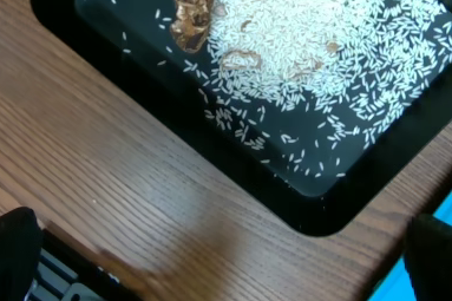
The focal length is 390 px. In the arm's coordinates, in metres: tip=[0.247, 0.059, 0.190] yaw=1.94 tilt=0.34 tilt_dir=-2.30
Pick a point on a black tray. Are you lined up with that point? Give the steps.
Black tray: at (319, 204)
Spot straight below the gripper: (265, 101)
Gap right in the picture ≈ 0.042 m
Gap up in the picture ≈ -0.076 m
Picture right, in the arm's axes = (cos(yaw), sin(yaw)) = (cos(1.94), sin(1.94)) = (-0.361, 0.933)
Picture up, in the arm's axes = (-sin(yaw), cos(yaw)) = (-0.933, -0.361)
Move = gap right × picture right + gap up × picture up = 0.042 × (-0.361, 0.933) + (-0.076) × (-0.933, -0.361) = (0.056, 0.067) m
New position = tip + move = (0.247, 0.059) + (0.056, 0.067) = (0.303, 0.126) m
Length of the move = √(0.056² + 0.067²) = 0.087 m
Lined up (within 0.02 m)? 0.087 ≥ 0.02, so no
